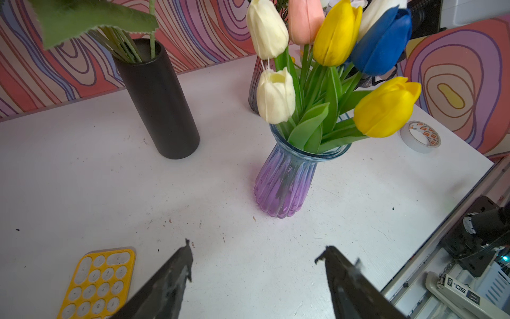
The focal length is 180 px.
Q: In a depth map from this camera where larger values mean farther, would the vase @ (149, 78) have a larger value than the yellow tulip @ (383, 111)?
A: Yes
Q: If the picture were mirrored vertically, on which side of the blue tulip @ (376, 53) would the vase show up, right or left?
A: Left
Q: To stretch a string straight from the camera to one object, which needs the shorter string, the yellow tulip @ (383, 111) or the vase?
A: The yellow tulip
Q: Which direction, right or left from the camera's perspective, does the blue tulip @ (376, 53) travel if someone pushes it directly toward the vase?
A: Left
